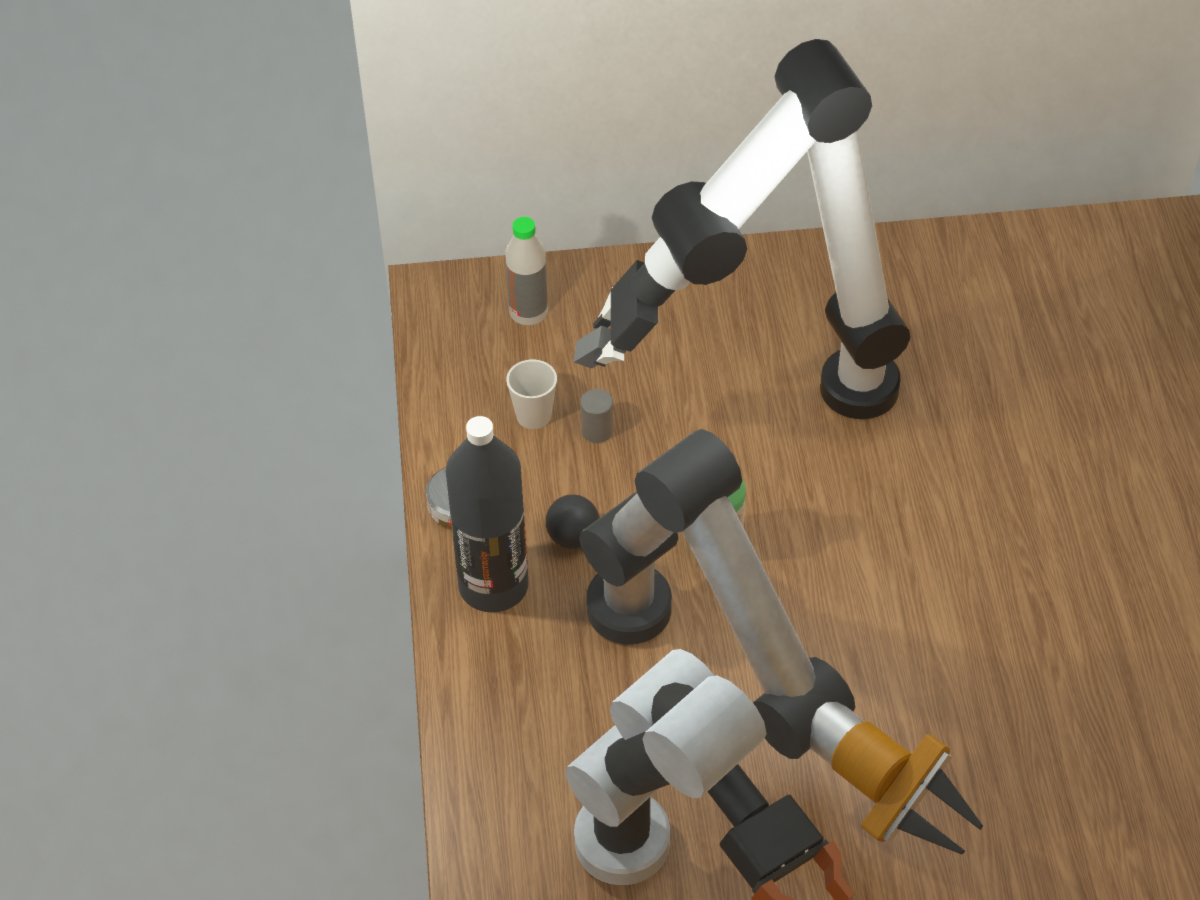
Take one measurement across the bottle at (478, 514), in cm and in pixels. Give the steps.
True size ≈ 8.7 cm
Edge pixels: (450, 516), (523, 511)
Size in the image = sqrt((523 - 450)^2 + (516 - 511)^2) = 73 px
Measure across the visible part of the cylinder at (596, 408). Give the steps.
True size ≈ 7.1 cm
Edge pixels: (596, 389), (596, 442)
Size in the image = 442 - 389 = 53 px
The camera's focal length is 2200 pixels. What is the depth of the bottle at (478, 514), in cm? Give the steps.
Distance from the camera = focal length * true size / size in the image = 2200 * 8.7 / 73 = 262.2 cm
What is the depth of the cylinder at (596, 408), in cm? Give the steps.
Distance from the camera = focal length * true size / size in the image = 2200 * 7.1 / 53 = 294.7 cm
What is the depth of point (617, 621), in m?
2.668
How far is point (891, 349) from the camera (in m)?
2.817
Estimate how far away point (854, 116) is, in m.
2.455
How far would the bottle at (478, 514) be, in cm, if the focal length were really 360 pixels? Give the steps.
Distance from the camera = focal length * true size / size in the image = 360 * 8.7 / 73 = 42.9 cm
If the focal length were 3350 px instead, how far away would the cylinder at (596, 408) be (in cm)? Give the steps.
Distance from the camera = focal length * true size / size in the image = 3350 * 7.1 / 53 = 448.8 cm
